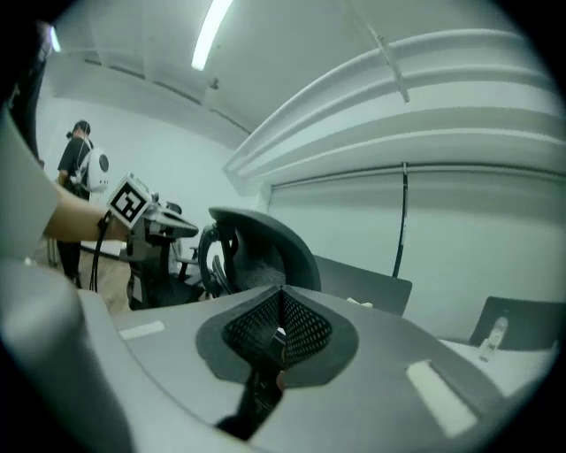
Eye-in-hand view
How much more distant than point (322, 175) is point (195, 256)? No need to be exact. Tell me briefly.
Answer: The extra depth of point (195, 256) over point (322, 175) is 22 cm.
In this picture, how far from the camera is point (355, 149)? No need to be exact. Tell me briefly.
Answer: Relative to the camera, point (355, 149) sits at a depth of 88 cm.
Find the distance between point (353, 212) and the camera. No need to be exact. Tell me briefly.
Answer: The depth of point (353, 212) is 102 cm.
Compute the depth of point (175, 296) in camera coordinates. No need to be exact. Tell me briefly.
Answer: The range from the camera to point (175, 296) is 73 cm.
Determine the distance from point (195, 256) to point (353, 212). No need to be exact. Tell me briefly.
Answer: Point (195, 256) and point (353, 212) sit about 185 cm from each other.
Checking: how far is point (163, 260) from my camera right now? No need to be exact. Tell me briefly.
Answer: Measured from the camera, point (163, 260) is 58 cm away.
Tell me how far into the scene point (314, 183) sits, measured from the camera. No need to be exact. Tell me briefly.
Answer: Along the camera's viewing axis, point (314, 183) is 139 cm out.
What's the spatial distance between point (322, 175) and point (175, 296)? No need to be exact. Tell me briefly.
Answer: A straight line from point (322, 175) to point (175, 296) would be 166 cm long.
